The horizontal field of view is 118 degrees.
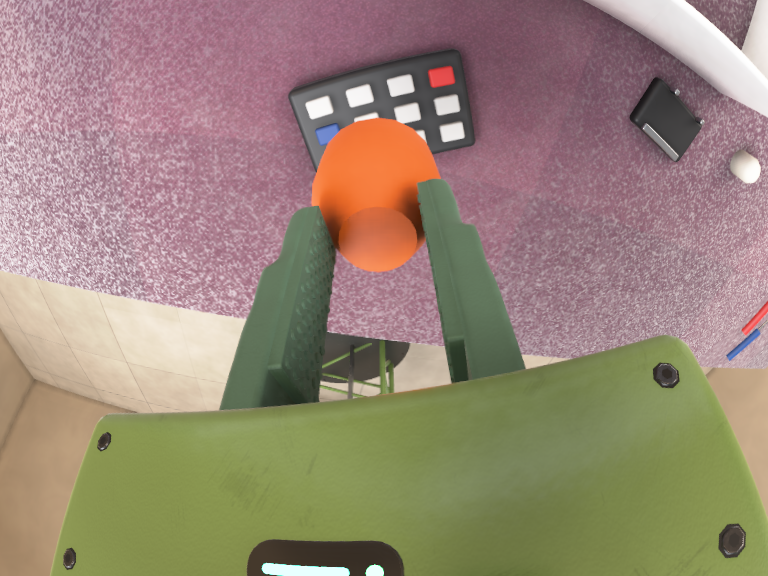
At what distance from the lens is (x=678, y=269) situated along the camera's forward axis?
1.233 feet

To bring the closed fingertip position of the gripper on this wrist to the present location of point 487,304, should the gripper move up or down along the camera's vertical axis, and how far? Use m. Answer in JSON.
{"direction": "down", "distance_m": 0.037}

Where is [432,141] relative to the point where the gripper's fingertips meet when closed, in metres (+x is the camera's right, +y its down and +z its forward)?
(0.041, -0.079, 0.128)

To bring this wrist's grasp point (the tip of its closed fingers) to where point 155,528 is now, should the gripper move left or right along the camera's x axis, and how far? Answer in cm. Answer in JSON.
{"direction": "left", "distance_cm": 3.0}

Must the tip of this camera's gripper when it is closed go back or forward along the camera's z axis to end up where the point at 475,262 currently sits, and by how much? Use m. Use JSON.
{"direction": "back", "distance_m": 0.057}

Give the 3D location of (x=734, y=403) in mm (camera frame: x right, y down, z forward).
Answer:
(2476, 816, 1722)

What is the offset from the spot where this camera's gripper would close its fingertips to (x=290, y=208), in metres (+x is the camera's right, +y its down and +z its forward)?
(-0.080, -0.038, 0.181)

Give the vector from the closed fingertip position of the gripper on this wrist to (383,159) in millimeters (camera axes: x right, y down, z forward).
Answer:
(4, -13, -12)

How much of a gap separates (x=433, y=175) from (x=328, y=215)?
0.044m

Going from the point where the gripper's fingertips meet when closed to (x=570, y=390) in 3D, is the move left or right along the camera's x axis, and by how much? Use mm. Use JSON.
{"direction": "right", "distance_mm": 28}

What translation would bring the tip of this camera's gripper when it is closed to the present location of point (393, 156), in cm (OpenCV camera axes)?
(0.7, -1.5, -1.1)

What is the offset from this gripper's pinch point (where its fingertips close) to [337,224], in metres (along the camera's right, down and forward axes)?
(-0.013, 0.011, -0.013)

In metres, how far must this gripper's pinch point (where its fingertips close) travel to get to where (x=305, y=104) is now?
0.152

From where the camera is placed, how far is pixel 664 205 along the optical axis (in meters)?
0.316

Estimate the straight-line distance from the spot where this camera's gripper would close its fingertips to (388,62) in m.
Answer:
0.155

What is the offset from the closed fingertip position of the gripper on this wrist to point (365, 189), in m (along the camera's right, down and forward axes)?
(-0.003, -0.001, -0.017)

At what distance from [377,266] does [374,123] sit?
6.4cm

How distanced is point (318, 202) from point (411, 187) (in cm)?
3.8

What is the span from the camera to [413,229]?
128mm

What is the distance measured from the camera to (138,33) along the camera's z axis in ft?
0.667
